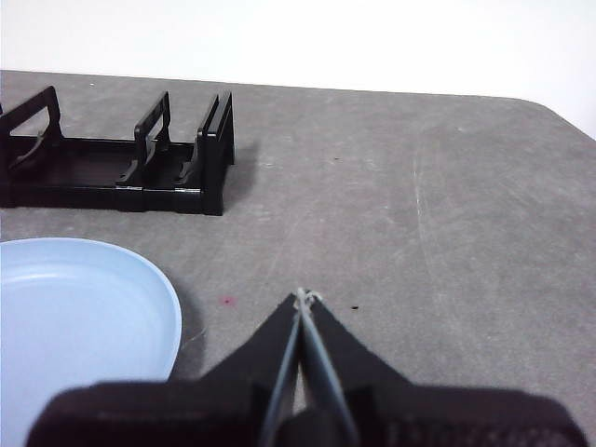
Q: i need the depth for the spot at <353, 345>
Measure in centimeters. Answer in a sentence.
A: The camera sees the spot at <353, 345> at a depth of 9.5cm.
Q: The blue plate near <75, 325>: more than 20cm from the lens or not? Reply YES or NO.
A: YES.
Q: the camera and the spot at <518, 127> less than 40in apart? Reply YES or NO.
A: YES.
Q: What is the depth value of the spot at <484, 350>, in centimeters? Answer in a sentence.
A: From the lens, the spot at <484, 350> is about 27.3cm away.
